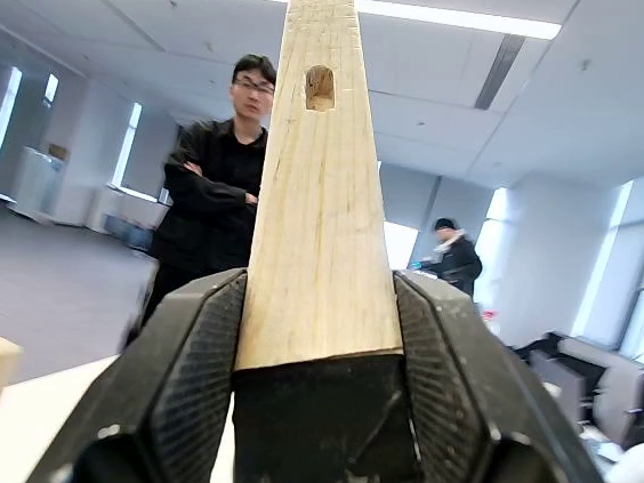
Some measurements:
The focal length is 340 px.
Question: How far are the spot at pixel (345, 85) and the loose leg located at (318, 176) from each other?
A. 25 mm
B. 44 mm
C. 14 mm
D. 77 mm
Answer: B. 44 mm

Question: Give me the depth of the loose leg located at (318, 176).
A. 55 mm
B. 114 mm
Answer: B. 114 mm

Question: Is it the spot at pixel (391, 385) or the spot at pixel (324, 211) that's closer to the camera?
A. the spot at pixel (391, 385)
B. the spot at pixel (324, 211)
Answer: A. the spot at pixel (391, 385)

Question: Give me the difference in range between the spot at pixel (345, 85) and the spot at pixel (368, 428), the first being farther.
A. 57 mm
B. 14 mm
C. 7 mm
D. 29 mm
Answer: A. 57 mm

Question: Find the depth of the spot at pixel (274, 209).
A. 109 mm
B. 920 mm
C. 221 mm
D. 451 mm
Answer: A. 109 mm

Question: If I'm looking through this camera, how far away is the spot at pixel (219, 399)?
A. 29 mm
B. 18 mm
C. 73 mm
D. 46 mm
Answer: C. 73 mm

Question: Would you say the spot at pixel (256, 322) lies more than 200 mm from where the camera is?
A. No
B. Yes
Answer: A. No

